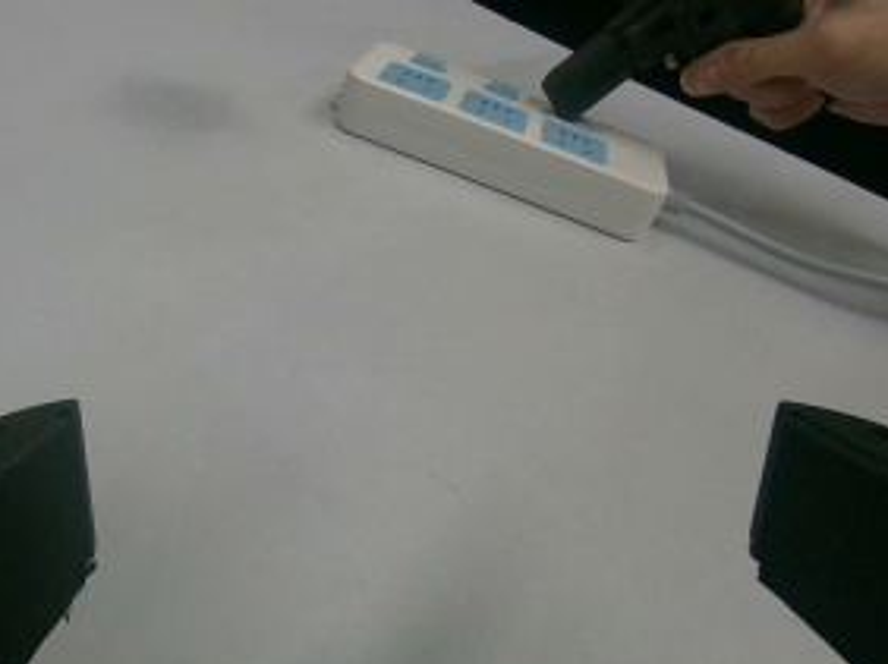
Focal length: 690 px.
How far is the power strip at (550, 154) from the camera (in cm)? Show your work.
True size: about 16.2 cm
Edges: (346, 75), (663, 198)
Size in pixels = sqrt((663 - 346)^2 + (198 - 75)^2) = 340 px
Depth = focal length * true size / size in pixels = 690 * 16.2 / 340 = 32.9 cm
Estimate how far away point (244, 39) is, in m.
0.396
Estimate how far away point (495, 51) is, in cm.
49.7
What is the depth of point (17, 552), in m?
0.070
